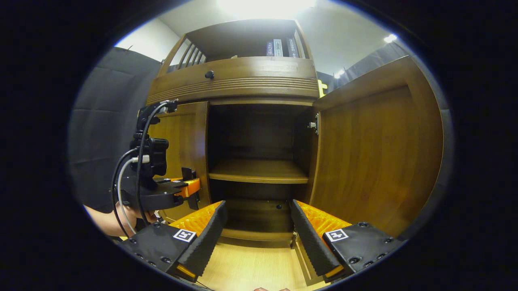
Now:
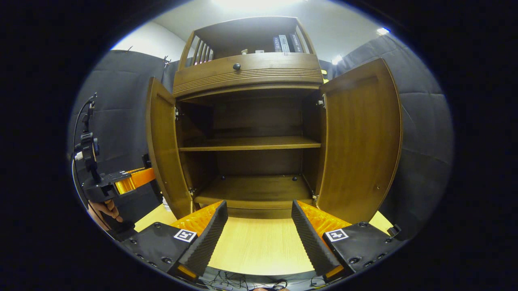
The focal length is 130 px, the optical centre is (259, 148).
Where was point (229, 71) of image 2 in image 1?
[204, 80]
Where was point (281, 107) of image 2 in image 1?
[270, 125]
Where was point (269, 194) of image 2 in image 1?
[246, 222]
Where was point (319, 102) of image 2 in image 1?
[311, 124]
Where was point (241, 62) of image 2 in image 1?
[220, 68]
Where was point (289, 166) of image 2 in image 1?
[274, 191]
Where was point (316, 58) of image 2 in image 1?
[312, 65]
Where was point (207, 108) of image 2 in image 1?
hidden
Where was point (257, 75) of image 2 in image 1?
[234, 85]
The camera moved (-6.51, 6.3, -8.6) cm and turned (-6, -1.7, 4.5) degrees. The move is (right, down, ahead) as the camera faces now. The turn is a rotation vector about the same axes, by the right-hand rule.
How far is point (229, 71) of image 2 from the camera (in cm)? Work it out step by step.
Match in image 1: (204, 80)
Lens distortion: too large to triangulate
Depth by eye: about 36.6 cm
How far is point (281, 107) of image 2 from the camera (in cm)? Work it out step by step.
Match in image 1: (270, 125)
Lens distortion: too large to triangulate
Depth by eye: about 70.5 cm
